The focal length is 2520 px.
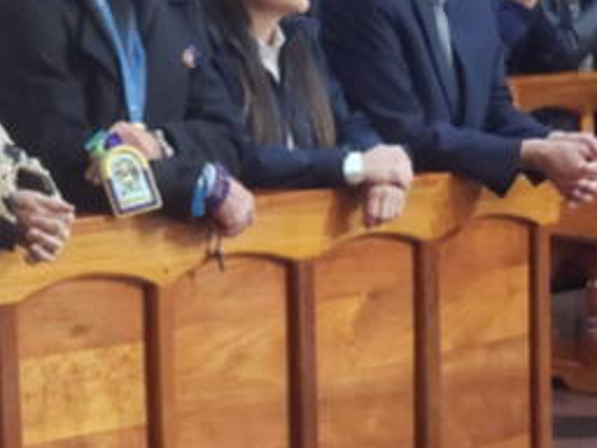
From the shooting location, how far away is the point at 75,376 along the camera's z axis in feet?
14.1

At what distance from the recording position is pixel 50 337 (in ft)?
14.0

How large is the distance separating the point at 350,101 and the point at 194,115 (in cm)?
58

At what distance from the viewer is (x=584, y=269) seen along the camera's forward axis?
7163 millimetres

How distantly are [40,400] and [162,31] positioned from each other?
0.85 meters

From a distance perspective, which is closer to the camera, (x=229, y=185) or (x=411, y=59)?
(x=229, y=185)

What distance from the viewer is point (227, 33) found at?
16.7 ft

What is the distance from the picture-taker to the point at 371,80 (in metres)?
5.28

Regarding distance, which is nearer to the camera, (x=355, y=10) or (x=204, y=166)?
(x=204, y=166)

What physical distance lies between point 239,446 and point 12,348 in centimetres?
63

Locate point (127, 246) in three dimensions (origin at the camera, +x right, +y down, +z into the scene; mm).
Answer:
(-297, 39, 4370)

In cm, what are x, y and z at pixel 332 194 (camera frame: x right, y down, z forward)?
(6, -6, 477)

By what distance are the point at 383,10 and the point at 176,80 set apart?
0.67 metres

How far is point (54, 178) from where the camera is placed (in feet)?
15.1

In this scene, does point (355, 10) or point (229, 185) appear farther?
point (355, 10)

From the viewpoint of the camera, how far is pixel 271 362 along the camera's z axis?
4.69 metres

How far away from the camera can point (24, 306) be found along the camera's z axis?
4201 mm

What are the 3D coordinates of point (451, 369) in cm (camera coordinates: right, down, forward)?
(31, 29, 510)

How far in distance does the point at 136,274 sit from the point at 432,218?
859mm

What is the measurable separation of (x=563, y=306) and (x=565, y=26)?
3.98ft

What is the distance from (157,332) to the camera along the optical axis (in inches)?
174
